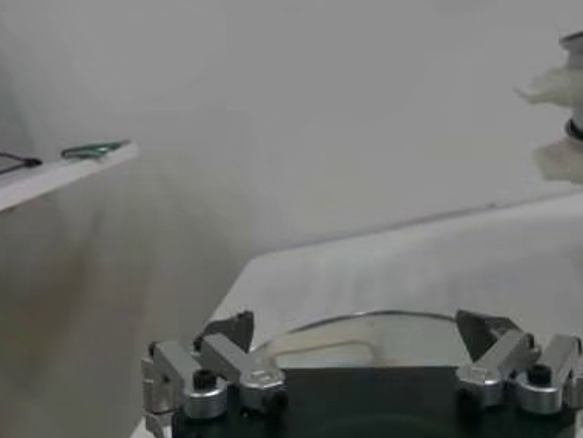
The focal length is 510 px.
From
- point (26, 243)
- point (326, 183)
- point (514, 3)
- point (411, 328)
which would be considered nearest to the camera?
point (411, 328)

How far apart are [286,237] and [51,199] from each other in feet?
1.31

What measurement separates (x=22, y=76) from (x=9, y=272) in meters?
0.35

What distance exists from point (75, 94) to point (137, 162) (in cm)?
13.7

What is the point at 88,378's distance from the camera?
0.96 m

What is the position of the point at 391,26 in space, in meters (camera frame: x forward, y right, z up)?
(0.662, 0.136, 0.256)

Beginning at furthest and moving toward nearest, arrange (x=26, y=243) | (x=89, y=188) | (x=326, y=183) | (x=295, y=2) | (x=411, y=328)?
(x=26, y=243) > (x=89, y=188) > (x=326, y=183) > (x=295, y=2) > (x=411, y=328)

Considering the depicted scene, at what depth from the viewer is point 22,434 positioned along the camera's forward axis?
3.428 ft

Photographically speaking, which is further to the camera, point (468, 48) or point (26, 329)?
point (26, 329)

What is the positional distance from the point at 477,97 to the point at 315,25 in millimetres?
242

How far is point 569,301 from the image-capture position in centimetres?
43.4

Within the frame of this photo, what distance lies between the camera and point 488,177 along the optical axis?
698 mm

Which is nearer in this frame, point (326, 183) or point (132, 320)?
point (326, 183)

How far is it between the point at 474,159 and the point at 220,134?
37.3 centimetres

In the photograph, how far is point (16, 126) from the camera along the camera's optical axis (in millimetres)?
832

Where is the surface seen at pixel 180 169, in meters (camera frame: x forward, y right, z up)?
(0.796, -0.170, 0.076)

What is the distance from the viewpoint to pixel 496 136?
678 millimetres

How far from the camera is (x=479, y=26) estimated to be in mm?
638

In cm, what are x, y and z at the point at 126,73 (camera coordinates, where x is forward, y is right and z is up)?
(76.5, -24.4, 21.7)

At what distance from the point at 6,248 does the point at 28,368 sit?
0.788ft

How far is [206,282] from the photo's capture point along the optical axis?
84.9 centimetres

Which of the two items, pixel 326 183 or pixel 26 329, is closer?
pixel 326 183

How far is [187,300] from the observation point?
0.87m
